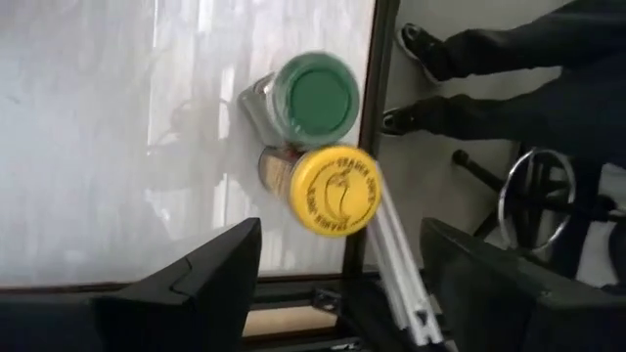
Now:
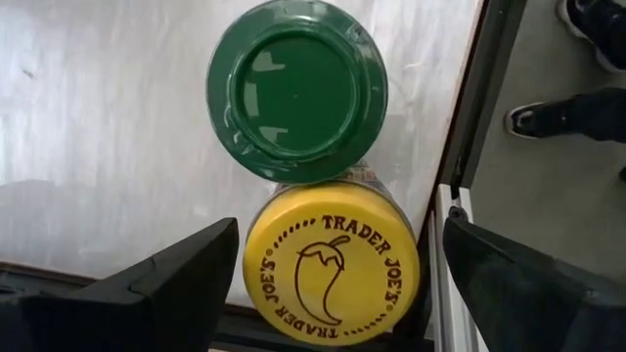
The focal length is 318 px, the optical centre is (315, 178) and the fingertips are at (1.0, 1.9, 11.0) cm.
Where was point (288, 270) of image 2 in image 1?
[321, 192]
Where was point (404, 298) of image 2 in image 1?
[377, 199]
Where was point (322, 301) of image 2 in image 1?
[339, 207]
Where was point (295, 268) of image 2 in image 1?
[325, 190]
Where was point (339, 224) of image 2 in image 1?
[345, 162]
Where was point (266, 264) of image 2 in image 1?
[310, 191]
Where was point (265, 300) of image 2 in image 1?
[309, 214]
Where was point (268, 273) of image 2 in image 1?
[311, 196]
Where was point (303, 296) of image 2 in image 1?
[330, 205]
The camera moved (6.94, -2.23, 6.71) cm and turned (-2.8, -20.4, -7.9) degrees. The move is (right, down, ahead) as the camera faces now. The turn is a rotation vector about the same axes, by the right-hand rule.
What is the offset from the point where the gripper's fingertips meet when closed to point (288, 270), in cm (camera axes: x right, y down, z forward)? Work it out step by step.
Match in image 1: (321, 192)
Lens distortion: small
With the camera's turn undone = (321, 192) rotated by (2.8, 20.4, 7.9) degrees = (439, 186)
Disparity in x = 439 − 288 = 151 px
Pixels from centre = 439 − 315 = 124 px
Depth = (focal length × move right − pixels from centre × move ahead) / disparity = (318 × 6.94 − 124 × 6.71) / 151 = (2206.92 − 832.04) / 151 = 1374.88 / 151 = 9.1 cm
Right of the camera = (x − centre x) × depth / focal length = (288 − 315) × 9.1 / 318 = -0.8 cm
Down from the camera = (y − centre y) × depth / focal length = (270 − 178) × 9.1 / 318 = 2.6 cm
From the fingertips = (right, down, depth) − fingertips = (-0.8, 2.6, 9.1) − (1.0, 1.9, 11.0) = (-1.8, 0.7, -1.9) cm
Between the fingers? yes
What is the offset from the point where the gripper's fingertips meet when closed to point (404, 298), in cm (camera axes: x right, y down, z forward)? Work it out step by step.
Match in image 1: (377, 199)
Lens distortion: small
With the camera's turn undone = (377, 199) rotated by (2.8, 20.4, 7.9) degrees = (505, 203)
Disparity in x = 505 − 404 = 101 px
Pixels from centre = 505 − 315 = 190 px
Depth = (focal length × move right − pixels from centre × move ahead) / disparity = (318 × 6.94 − 190 × 6.71) / 101 = (2206.92 − 1274.9) / 101 = 932.02 / 101 = 9.2 cm
Right of the camera = (x − centre x) × depth / focal length = (404 − 315) × 9.2 / 318 = 2.6 cm
Down from the camera = (y − centre y) × depth / focal length = (298 − 178) × 9.2 / 318 = 3.5 cm
From the fingertips = (right, down, depth) − fingertips = (2.6, 3.5, 9.2) − (1.0, 1.9, 11.0) = (1.6, 1.6, -1.8) cm
Between the fingers? yes
